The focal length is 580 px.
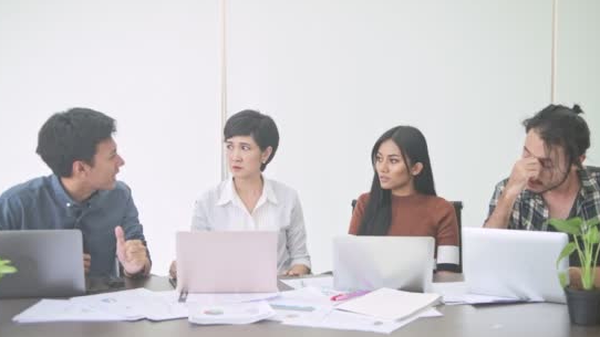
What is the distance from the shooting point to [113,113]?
3.45 m

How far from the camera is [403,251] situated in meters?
1.66

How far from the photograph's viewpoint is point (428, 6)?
3479 mm

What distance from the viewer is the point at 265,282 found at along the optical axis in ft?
5.55

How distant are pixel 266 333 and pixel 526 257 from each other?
2.39ft

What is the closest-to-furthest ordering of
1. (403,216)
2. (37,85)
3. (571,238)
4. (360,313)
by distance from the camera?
(360,313), (571,238), (403,216), (37,85)

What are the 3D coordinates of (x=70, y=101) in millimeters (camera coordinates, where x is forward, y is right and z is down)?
(3464, -1377, -405)

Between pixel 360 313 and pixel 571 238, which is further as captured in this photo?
pixel 571 238

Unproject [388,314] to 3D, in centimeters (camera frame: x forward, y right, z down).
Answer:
(141, 22, 36)

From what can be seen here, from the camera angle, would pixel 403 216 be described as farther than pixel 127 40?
No

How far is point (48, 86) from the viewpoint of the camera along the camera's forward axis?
3.45 m

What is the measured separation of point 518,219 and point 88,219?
5.37 ft

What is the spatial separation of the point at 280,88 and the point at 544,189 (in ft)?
5.83

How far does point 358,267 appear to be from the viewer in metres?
1.70

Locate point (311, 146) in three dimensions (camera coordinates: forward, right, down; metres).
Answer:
(3.49, 0.07, -0.13)

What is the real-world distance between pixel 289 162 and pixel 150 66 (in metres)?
1.02

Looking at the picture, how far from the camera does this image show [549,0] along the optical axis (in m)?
3.50

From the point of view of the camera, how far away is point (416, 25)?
3.47 meters

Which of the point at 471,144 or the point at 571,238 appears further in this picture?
the point at 471,144

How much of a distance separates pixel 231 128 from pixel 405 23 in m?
1.47

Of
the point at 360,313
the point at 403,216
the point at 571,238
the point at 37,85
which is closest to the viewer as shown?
the point at 360,313

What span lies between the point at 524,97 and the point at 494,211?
155 centimetres

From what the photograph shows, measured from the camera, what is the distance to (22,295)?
5.42ft
